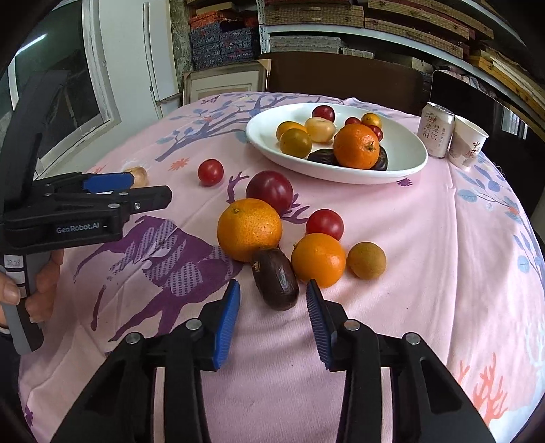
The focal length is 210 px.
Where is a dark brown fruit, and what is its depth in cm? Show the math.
Position in the image: (275, 279)
Opposite edges: (264, 249), (286, 310)
Size in pixels = √((286 − 264)² + (310 − 249)²) = 65 px
Actual size ≈ 3.7 cm
Depth = focal length × actual size / size in pixels = 210 × 3.7 / 65 = 12.0 cm
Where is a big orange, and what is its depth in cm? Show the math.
Position in the image: (250, 225)
Opposite edges: (219, 244), (276, 212)
Size in pixels = √((276 − 219)² + (244 − 212)²) = 65 px
Actual size ≈ 4.5 cm
Depth = focal length × actual size / size in pixels = 210 × 4.5 / 65 = 14.5 cm
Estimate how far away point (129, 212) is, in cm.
11.7
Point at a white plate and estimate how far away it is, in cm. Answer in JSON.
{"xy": [405, 151], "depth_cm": 24.1}
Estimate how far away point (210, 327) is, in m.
0.08
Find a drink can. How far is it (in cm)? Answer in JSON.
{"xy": [436, 128], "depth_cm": 23.2}
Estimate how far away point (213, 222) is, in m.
0.19
